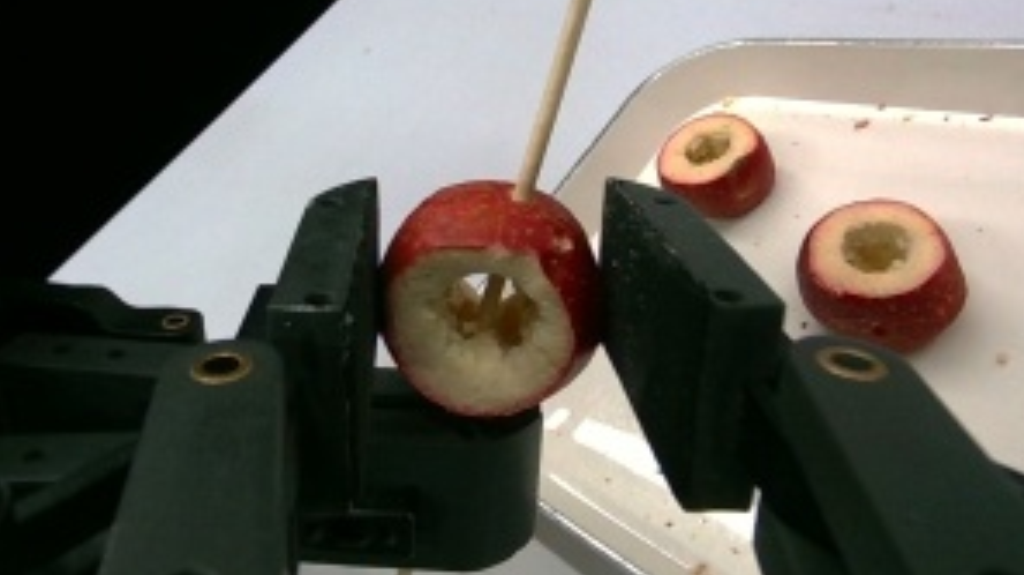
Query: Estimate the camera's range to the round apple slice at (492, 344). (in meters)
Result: about 0.084 m
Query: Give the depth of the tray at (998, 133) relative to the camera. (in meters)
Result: about 0.180 m
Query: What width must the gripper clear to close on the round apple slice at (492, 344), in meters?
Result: about 0.025 m
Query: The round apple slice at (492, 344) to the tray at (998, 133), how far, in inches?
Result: about 6.5 in
